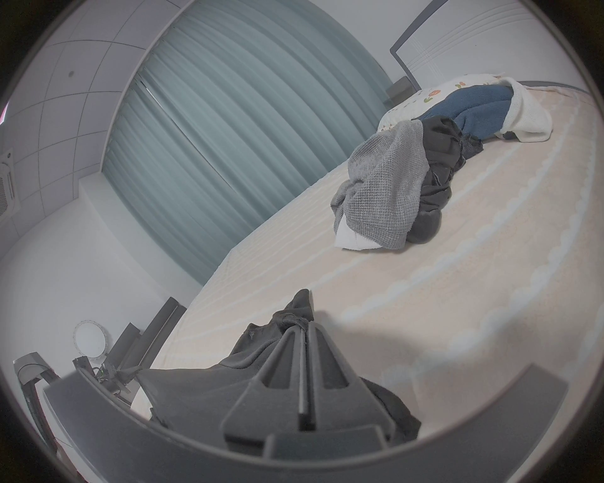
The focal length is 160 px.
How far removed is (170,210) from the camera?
1.600m

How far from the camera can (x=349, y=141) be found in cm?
119.7

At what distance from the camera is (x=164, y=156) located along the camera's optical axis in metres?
1.277

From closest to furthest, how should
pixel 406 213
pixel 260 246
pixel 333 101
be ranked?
pixel 406 213 < pixel 260 246 < pixel 333 101

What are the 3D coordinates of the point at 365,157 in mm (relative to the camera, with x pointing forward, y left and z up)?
(232, -102, 133)

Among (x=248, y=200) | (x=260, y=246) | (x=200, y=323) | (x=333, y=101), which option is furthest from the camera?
(x=248, y=200)

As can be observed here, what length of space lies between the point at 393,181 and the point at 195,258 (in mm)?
2389

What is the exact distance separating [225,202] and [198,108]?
955 mm

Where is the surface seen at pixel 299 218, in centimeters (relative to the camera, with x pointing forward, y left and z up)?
(64.4, 1.0, 9.1)

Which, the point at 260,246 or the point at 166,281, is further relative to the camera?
the point at 166,281

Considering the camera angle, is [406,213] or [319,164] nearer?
[406,213]

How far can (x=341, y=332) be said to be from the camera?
0.158 meters

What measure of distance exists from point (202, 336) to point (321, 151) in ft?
4.679

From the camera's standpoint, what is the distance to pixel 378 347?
0.397ft

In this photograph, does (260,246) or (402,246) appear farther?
(260,246)

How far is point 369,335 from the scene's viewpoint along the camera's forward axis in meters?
0.136

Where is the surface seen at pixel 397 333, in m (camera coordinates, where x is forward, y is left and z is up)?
(0.119, -0.085, -0.081)

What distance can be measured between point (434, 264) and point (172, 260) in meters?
2.737

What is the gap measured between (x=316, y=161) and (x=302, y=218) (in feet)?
3.032

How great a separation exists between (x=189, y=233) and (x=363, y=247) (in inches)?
84.10

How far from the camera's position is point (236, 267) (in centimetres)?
77.5

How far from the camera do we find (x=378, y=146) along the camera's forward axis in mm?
210

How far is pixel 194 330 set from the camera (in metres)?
0.501
